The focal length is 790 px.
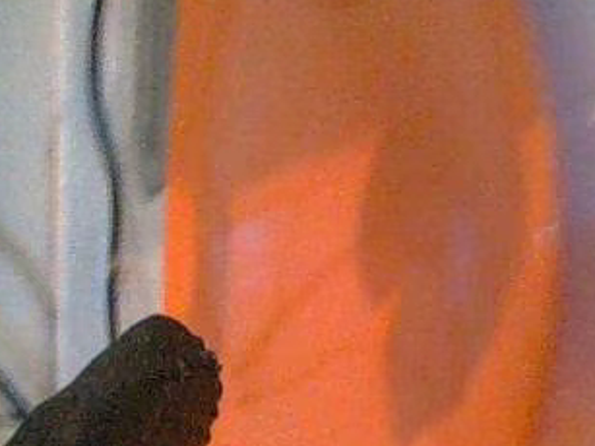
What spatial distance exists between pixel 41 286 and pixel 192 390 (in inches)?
15.74

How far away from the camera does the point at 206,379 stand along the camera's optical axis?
0.10 m

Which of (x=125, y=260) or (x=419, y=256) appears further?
(x=125, y=260)

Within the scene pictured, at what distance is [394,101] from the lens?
178 millimetres

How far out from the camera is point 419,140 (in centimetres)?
16.8

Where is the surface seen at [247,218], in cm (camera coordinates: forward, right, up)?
(26.9, -1.7, 0.1)

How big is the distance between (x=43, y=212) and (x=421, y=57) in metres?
0.36

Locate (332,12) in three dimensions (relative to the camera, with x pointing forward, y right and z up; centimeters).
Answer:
(20.8, 0.9, 5.3)

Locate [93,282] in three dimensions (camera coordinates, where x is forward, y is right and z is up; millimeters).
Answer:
(468, -117, -36)

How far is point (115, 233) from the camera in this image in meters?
0.47

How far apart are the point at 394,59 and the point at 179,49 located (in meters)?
0.15

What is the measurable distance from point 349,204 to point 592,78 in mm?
83

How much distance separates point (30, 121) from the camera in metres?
0.48

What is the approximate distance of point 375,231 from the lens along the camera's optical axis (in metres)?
0.19

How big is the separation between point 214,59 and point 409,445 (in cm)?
17.5

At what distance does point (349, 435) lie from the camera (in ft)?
0.63

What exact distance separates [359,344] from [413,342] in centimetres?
2.6

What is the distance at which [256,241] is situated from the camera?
0.855 ft

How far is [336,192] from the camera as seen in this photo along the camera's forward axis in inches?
8.08

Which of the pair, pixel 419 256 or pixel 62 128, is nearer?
pixel 419 256
